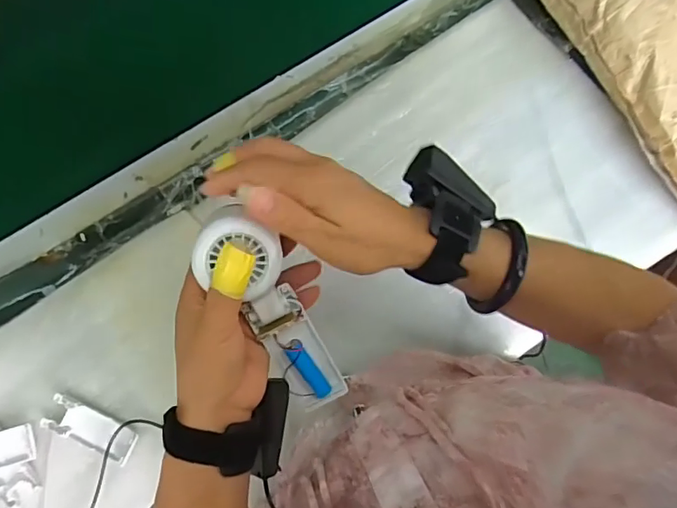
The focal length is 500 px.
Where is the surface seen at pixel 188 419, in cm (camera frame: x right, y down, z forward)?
(-9.5, 10.4, 31.3)

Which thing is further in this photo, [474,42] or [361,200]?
[474,42]

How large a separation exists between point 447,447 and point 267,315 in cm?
14.8

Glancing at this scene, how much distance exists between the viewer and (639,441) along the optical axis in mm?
222

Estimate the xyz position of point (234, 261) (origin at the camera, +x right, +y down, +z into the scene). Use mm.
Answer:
(-63, 5, 303)

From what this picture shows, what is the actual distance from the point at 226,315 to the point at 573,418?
203 mm

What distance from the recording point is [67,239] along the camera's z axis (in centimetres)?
59.5

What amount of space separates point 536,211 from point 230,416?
1.435ft

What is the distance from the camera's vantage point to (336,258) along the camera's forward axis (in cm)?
30.6

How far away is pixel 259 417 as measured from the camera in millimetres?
364

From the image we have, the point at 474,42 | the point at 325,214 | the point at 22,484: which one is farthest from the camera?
the point at 474,42

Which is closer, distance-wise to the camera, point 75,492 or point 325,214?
point 325,214

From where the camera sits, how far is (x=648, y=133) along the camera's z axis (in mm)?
577

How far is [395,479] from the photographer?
277 millimetres

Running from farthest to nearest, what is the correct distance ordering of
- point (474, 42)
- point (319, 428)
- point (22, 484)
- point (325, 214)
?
point (474, 42)
point (22, 484)
point (319, 428)
point (325, 214)

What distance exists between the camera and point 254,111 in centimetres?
61.9

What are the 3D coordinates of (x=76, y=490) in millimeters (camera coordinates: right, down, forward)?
(-289, 261, 546)

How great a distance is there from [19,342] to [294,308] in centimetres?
39.3

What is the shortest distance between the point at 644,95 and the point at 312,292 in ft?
1.55

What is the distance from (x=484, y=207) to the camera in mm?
363

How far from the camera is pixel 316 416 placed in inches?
17.22

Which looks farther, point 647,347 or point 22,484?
point 22,484

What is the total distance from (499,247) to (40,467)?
1.770 feet
